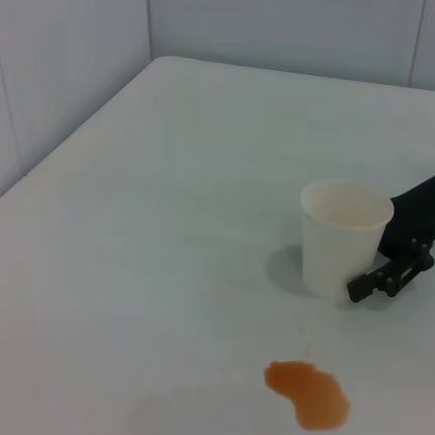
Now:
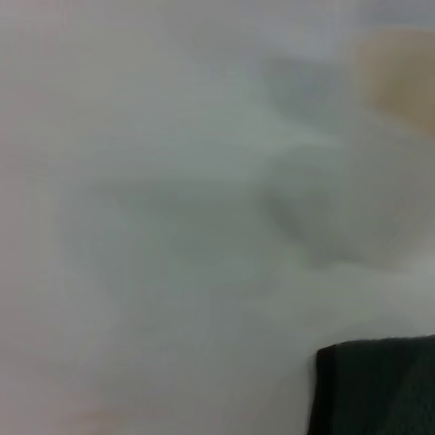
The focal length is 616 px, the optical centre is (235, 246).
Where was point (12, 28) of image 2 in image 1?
[150, 209]
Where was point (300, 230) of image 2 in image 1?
[310, 296]
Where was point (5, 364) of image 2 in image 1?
[166, 356]
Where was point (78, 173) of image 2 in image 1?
[191, 275]
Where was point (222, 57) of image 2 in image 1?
[263, 214]
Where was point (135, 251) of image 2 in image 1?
[223, 309]
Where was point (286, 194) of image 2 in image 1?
[302, 279]
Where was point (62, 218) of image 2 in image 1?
[185, 295]
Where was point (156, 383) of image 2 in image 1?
[238, 364]
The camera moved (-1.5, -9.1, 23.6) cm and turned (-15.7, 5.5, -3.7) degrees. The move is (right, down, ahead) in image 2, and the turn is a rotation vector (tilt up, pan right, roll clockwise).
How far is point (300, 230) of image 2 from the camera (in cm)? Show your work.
Same point in image 1: (310, 296)
Lens distortion: small
Corrected for the turn = (310, 296) rotated by (15.7, -5.5, 3.7) degrees = (253, 129)
Disparity in y = 129 − 230 = -101 px
Pixels from centre = 129 − 246 = -117 px
Depth = (focal length × move down − pixels from centre × move ahead) / disparity = (616 × (-9.1) − (-117) × 23.6) / (-101) = (-5605.6 − (-2761.2)) / (-101) = -2844.4 / (-101) = 28.2 cm
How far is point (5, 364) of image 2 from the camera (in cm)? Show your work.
Same point in image 1: (166, 356)
Lens distortion: small
Corrected for the turn = (166, 356) rotated by (15.7, -5.5, 3.7) degrees = (104, 180)
Disparity in y = 180 − 364 = -184 px
Pixels from centre = 180 − 246 = -66 px
Depth = (focal length × move down − pixels from centre × move ahead) / disparity = (616 × (-9.1) − (-66) × 23.6) / (-184) = (-5605.6 − (-1557.6)) / (-184) = -4048 / (-184) = 22.0 cm
